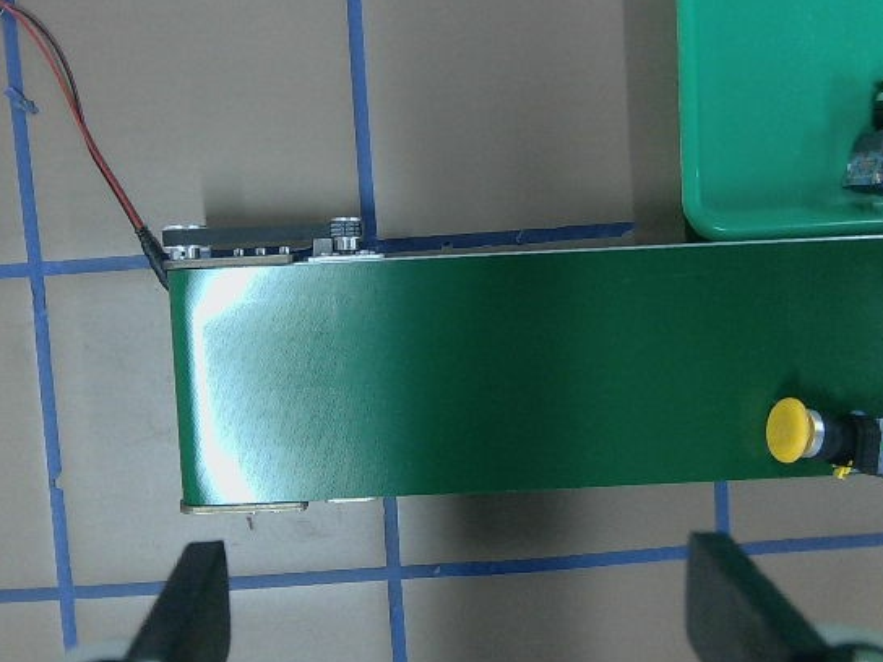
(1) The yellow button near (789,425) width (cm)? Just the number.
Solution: 2.7
